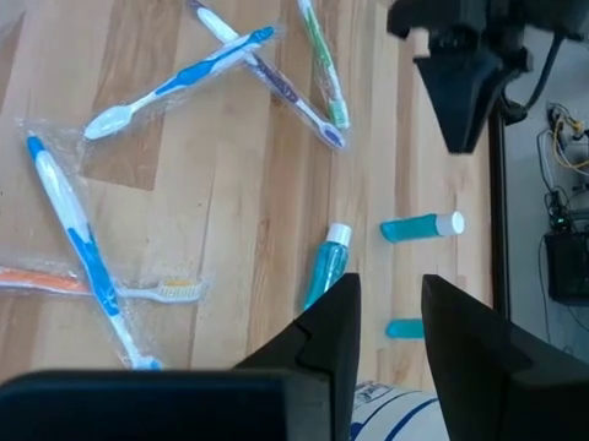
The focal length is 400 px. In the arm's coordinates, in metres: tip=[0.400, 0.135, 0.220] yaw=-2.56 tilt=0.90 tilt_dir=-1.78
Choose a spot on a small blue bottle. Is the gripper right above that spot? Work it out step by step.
Small blue bottle: pixel (433, 226)
Spot straight below the gripper: (146, 301)
Error right in the picture ≈ 0.244 m
Error up in the picture ≈ 0.080 m
Picture right, in the arm's axes = (cos(yaw), sin(yaw)) = (cos(-2.56), sin(-2.56)) = (-0.836, -0.549)
Picture up, in the arm's axes = (-sin(yaw), cos(yaw)) = (0.549, -0.836)
Move = error right * picture right + error up * picture up = 0.244 * (-0.836, -0.549) + 0.080 * (0.549, -0.836) = (-0.160, -0.201) m
New position = tip + move = (0.400, 0.135) + (-0.160, -0.201) = (0.240, -0.066) m
Length of the move = sqrt((-0.160)^2 + (-0.201)^2) = 0.257 m
Lined up (within 0.02 m)? 0.257 >= 0.02, so no
